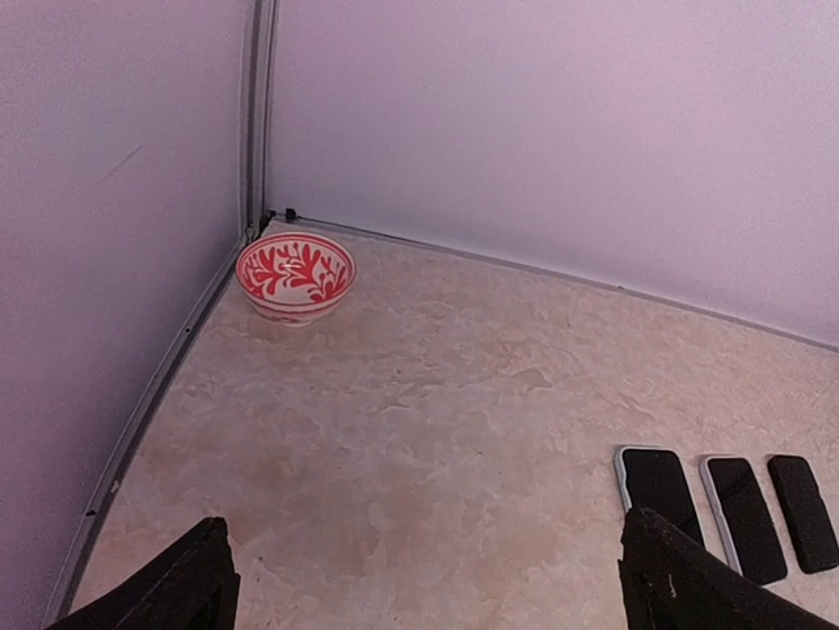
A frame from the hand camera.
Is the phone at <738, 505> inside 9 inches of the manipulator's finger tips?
No.
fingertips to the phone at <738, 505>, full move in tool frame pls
Right by 12.3 inches, down by 9.3 inches, forward by 6.8 inches.
